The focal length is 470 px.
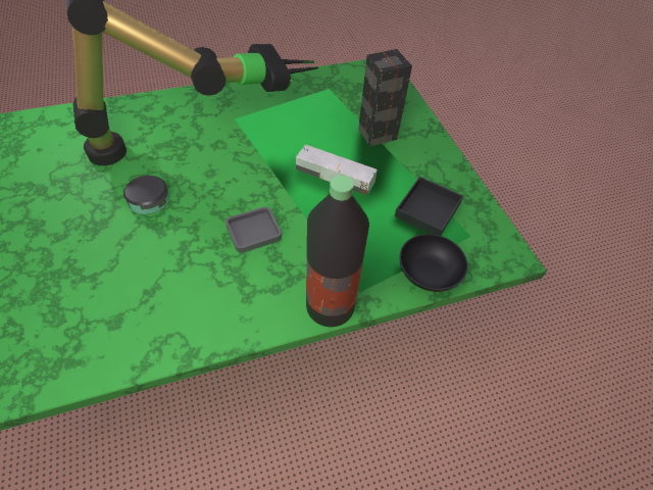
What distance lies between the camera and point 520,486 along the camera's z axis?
1.392 meters

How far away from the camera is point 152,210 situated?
0.944m

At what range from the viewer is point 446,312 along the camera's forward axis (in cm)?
173.7

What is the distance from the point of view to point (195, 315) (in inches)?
32.25

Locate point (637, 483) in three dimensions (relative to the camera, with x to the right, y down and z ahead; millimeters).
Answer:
(938, 719, 1410)

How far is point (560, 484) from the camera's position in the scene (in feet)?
4.592

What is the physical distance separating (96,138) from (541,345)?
154.6 cm

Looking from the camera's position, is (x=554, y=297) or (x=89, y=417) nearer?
(x=89, y=417)

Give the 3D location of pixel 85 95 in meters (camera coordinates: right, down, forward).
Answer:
(-0.470, -0.291, 0.910)

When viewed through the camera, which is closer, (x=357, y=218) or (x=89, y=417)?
(x=357, y=218)

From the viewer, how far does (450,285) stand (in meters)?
0.859

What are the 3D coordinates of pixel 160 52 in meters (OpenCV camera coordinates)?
(-0.304, -0.353, 0.856)

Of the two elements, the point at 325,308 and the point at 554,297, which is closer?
the point at 325,308

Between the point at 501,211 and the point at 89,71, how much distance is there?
34.09 inches

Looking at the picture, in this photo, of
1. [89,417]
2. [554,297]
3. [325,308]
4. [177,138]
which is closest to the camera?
[325,308]

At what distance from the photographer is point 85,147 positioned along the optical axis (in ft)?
3.325

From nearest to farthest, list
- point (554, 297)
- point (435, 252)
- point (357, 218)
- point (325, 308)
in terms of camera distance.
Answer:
point (357, 218) < point (325, 308) < point (435, 252) < point (554, 297)

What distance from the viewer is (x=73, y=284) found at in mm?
848

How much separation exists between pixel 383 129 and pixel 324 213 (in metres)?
0.526

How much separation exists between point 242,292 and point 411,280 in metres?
0.308

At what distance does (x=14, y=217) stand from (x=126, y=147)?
26.8 centimetres

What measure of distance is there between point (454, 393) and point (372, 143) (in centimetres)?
91.9

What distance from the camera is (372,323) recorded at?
842 millimetres
